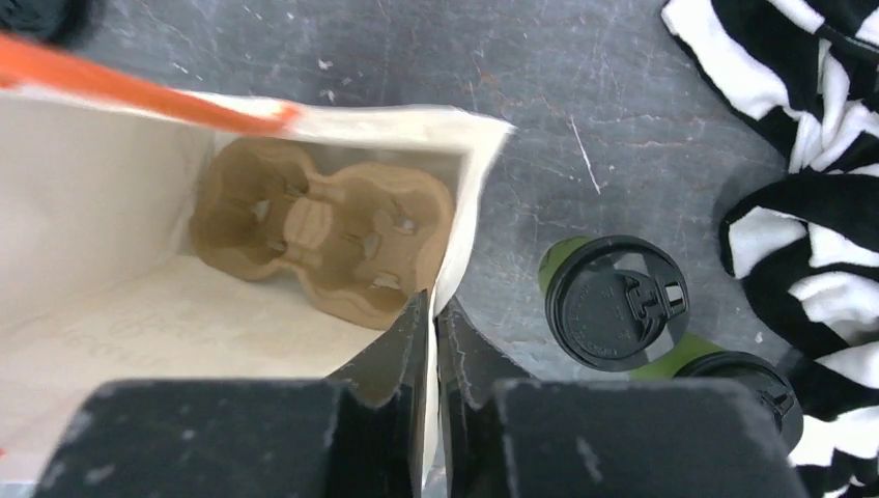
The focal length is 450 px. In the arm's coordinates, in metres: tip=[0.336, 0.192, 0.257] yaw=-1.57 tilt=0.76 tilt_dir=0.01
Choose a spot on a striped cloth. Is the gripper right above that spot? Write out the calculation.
Striped cloth: at (783, 52)
Spot straight below the gripper: (439, 234)
Error right in the picture ≈ 0.261 m
Error up in the picture ≈ 0.141 m
Picture right, in the arm's axes = (cos(yaw), sin(yaw)) = (cos(-1.57), sin(-1.57)) = (0.001, -1.000)
Picture up, in the arm's axes = (-sin(yaw), cos(yaw)) = (1.000, 0.001)
Move = error right × picture right + error up × picture up = 0.261 × (0.001, -1.000) + 0.141 × (1.000, 0.001) = (0.141, -0.261) m
Goal = tip + move = (0.336, 0.192) + (0.141, -0.261) = (0.477, -0.069) m
Length of the move = √(0.141² + (-0.261)²) = 0.297 m
Lined up (within 0.02 m)? 0.297 ≥ 0.02, so no
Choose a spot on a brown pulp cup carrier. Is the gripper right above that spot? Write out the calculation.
Brown pulp cup carrier: at (352, 227)
Spot straight below the gripper: (439, 234)
Error right in the picture ≈ -0.063 m
Error up in the picture ≈ 0.011 m
Picture right, in the arm's axes = (cos(yaw), sin(yaw)) = (cos(-1.57), sin(-1.57)) = (0.001, -1.000)
Picture up, in the arm's axes = (-sin(yaw), cos(yaw)) = (1.000, 0.001)
Move = error right × picture right + error up × picture up = -0.063 × (0.001, -1.000) + 0.011 × (1.000, 0.001) = (0.011, 0.063) m
Goal = tip + move = (0.336, 0.192) + (0.011, 0.063) = (0.347, 0.255) m
Length of the move = √(0.011² + 0.063²) = 0.064 m
Lined up (within 0.02 m)? 0.064 ≥ 0.02, so no
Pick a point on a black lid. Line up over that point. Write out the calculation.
Black lid: at (618, 300)
Spot straight below the gripper: (439, 234)
Error right in the picture ≈ 0.113 m
Error up in the picture ≈ -0.031 m
Picture right, in the arm's axes = (cos(yaw), sin(yaw)) = (cos(-1.57), sin(-1.57)) = (0.001, -1.000)
Picture up, in the arm's axes = (-sin(yaw), cos(yaw)) = (1.000, 0.001)
Move = error right × picture right + error up × picture up = 0.113 × (0.001, -1.000) + (-0.031) × (1.000, 0.001) = (-0.031, -0.113) m
Goal = tip + move = (0.336, 0.192) + (-0.031, -0.113) = (0.305, 0.079) m
Length of the move = √((-0.031)² + (-0.113)²) = 0.117 m
Lined up before the move (within 0.02 m)? 0.117 ≥ 0.02, so no
